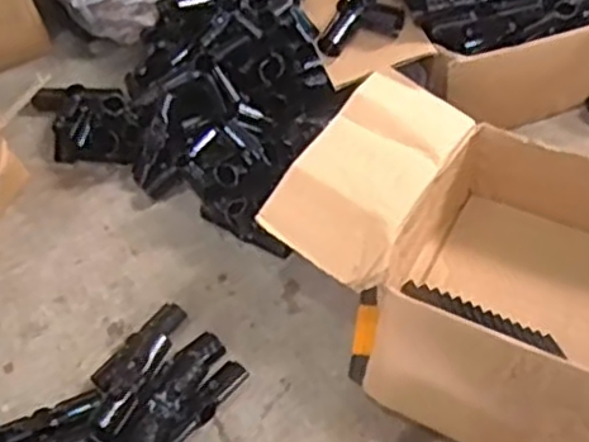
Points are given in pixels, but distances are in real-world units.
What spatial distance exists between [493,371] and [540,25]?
486 millimetres

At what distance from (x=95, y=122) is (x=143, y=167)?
0.296 feet

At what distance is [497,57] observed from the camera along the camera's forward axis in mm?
1042

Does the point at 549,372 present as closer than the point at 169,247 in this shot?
Yes

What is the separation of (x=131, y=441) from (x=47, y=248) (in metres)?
0.340

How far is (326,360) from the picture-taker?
91.6 cm

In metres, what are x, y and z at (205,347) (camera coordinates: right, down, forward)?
(-0.102, 0.145, 0.910)

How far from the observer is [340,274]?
85.3 cm

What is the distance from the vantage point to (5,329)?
38.35 inches

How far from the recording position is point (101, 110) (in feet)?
3.586

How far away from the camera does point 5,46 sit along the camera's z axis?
126.2 cm

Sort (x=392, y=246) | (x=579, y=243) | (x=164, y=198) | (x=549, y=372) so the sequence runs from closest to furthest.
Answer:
(x=549, y=372), (x=392, y=246), (x=579, y=243), (x=164, y=198)

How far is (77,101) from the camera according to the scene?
1.183 metres

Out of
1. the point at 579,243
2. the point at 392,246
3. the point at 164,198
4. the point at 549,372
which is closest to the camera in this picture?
the point at 549,372

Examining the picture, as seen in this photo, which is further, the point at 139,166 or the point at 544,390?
the point at 139,166

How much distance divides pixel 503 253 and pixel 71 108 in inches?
25.35

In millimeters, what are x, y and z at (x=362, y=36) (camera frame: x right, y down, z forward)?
(88, -236, 1054)

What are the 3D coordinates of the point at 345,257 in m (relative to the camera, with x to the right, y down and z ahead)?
(0.054, 0.040, 0.857)

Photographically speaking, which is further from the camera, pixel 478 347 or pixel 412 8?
pixel 412 8

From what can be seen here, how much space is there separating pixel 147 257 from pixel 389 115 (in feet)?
1.169

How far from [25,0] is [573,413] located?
98.4 centimetres

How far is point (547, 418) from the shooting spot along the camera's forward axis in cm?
75.9

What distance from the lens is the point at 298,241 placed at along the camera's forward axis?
0.867m
